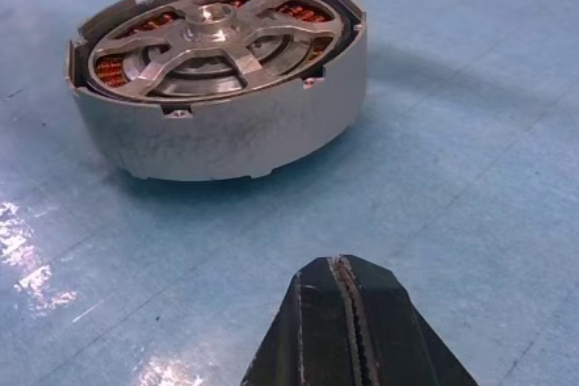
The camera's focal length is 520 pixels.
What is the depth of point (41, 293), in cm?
14.2
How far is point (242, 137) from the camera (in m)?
0.136
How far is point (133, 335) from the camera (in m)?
0.129
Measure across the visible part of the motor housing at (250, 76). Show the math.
Real size ≈ 8.7 cm
Opposite edges: (70, 82), (365, 73)
Size in the image = √((365 − 70)² + (82 − 73)²) = 295 px
